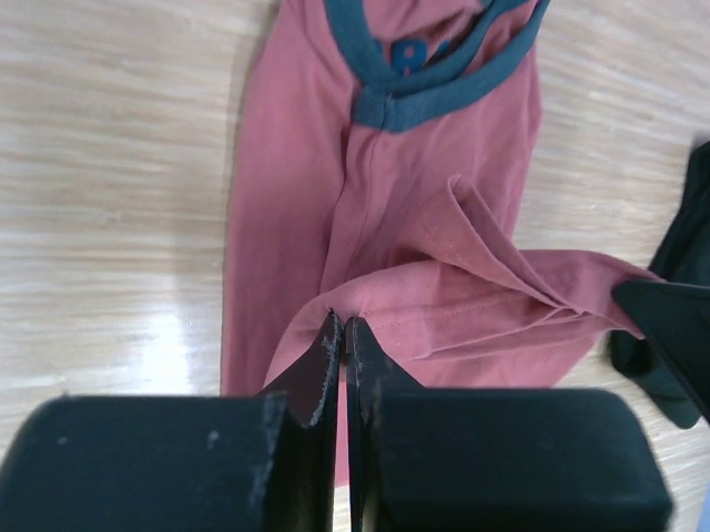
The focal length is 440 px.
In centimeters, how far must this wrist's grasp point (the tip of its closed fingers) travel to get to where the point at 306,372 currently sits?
5.8

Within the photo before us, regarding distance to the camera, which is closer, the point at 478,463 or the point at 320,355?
the point at 478,463

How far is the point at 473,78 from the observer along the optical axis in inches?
9.53

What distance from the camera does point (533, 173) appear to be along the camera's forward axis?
1.037ft

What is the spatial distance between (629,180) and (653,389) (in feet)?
0.698

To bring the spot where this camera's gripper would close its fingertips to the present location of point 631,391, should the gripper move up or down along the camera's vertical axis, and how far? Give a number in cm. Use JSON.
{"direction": "down", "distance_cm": 10.6}

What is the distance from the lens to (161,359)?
0.740 ft

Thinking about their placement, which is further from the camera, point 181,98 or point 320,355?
point 181,98

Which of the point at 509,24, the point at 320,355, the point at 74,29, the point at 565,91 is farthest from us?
the point at 565,91

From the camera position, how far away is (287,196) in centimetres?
22.7

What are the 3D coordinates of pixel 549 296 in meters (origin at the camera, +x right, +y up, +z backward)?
(0.089, -0.013, -0.200)

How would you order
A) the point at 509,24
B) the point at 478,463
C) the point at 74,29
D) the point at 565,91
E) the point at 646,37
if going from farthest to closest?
the point at 646,37, the point at 565,91, the point at 509,24, the point at 74,29, the point at 478,463

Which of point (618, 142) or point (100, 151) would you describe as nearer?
point (100, 151)

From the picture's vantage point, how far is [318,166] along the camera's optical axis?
229 mm

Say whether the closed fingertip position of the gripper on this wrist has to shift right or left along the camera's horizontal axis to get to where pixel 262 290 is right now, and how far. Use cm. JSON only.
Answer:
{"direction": "left", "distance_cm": 4.7}

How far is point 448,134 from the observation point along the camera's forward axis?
0.251 metres

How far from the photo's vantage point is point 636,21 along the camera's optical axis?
0.334 metres

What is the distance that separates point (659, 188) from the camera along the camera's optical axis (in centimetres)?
38.9

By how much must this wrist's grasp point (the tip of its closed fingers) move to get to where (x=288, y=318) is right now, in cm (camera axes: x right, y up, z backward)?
(-3.3, -0.9, -8.9)

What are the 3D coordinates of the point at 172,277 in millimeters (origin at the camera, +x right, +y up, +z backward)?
(-93, -5, -220)

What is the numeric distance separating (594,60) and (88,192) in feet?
1.138

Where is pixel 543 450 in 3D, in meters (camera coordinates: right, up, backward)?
(0.014, -0.013, -0.031)

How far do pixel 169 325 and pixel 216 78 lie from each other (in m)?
0.126

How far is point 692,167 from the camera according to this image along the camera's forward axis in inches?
15.72

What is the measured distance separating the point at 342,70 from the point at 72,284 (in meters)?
0.166

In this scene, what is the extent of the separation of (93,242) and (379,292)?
0.136 m

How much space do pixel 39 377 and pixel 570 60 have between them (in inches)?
14.99
